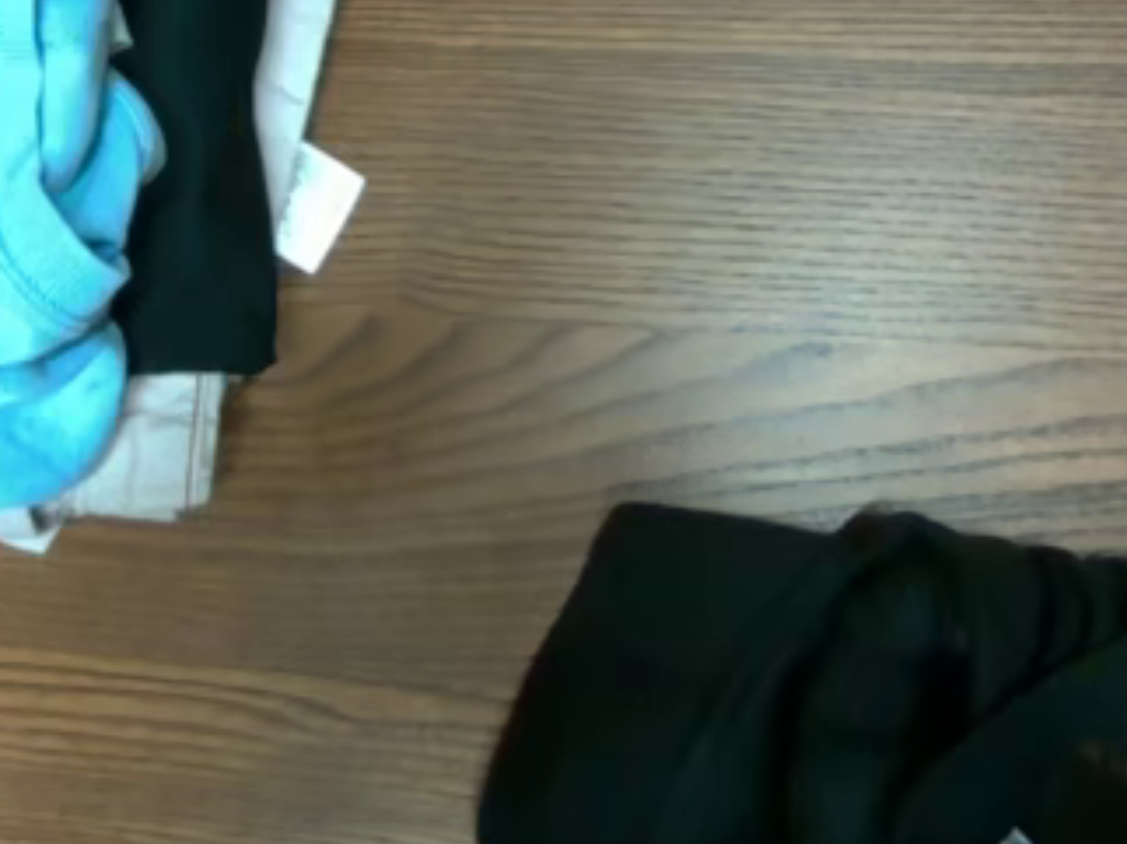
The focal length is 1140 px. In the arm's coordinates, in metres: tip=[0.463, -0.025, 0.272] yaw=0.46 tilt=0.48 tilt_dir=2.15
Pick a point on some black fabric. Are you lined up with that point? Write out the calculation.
Black fabric: at (194, 306)
Going straight down, the gripper lands at: (562, 500)
Offset right in the image ~ -0.102 m
Offset up in the image ~ 0.057 m
Image right, in the arm's axes = (cos(yaw), sin(yaw)) = (cos(0.46), sin(0.46)) = (0.896, 0.444)
Image up, in the arm's axes = (-sin(yaw), cos(yaw)) = (-0.444, 0.896)
Move = offset right * image right + offset up * image up = -0.102 * (0.896, 0.444) + 0.057 * (-0.444, 0.896) = (-0.117, 0.006) m
Goal = tip + move = (0.463, -0.025) + (-0.117, 0.006) = (0.346, -0.019) m
Length of the move = sqrt((-0.117)**2 + 0.006**2) = 0.117 m
Lined up (within 0.02 m)? 0.117 >= 0.02, so no
